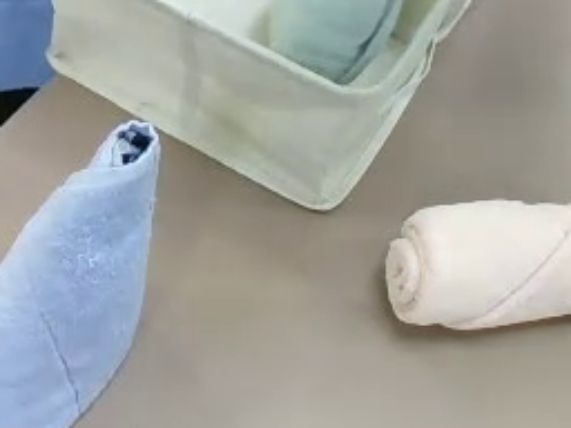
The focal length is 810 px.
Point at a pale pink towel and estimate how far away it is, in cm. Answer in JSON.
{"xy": [478, 264], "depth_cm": 54.1}
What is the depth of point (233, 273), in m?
0.582
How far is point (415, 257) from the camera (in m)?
0.547
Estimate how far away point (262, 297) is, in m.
0.578
